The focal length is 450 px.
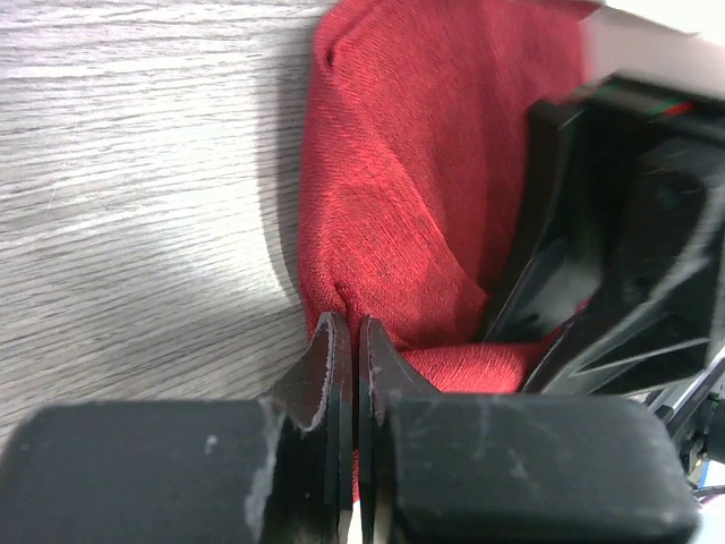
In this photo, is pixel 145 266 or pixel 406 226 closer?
pixel 145 266

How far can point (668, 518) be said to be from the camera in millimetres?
29

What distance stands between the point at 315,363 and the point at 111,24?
0.098 metres

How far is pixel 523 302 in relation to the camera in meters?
0.186

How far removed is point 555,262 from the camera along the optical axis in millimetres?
182

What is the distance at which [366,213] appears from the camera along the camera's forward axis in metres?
0.160

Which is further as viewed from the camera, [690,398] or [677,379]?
[690,398]

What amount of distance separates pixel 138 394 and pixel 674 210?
0.519 feet

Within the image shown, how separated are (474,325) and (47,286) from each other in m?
0.156

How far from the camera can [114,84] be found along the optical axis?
0.112 metres

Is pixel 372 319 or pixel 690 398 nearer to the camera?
pixel 372 319

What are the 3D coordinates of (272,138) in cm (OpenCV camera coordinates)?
(-2.9, -4.3, 14.0)

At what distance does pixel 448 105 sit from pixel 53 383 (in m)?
0.166

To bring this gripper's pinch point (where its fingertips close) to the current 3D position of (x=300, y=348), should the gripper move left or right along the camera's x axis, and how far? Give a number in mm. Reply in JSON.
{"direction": "left", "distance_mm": 19}

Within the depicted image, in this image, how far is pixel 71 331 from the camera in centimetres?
11.2

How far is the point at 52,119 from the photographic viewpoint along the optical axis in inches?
4.13

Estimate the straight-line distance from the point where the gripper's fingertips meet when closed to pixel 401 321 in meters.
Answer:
0.033

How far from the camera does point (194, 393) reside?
0.438 feet

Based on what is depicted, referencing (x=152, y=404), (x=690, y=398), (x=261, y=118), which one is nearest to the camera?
(x=152, y=404)

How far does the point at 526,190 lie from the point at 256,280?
0.111 meters

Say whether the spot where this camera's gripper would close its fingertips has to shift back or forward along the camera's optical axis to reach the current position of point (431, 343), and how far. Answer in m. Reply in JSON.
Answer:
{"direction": "forward", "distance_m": 0.038}

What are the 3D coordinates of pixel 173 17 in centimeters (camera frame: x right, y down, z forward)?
(-5.1, -6.9, 11.9)

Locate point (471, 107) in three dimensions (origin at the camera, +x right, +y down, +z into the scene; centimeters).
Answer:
(4.7, -7.2, 19.1)

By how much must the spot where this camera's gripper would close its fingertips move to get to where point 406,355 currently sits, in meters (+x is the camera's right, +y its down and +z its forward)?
(0.020, 0.013, 0.024)

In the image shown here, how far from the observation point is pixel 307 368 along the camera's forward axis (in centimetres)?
9.7

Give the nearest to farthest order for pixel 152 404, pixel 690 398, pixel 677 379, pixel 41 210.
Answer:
pixel 152 404 → pixel 41 210 → pixel 677 379 → pixel 690 398

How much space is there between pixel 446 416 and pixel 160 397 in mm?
117
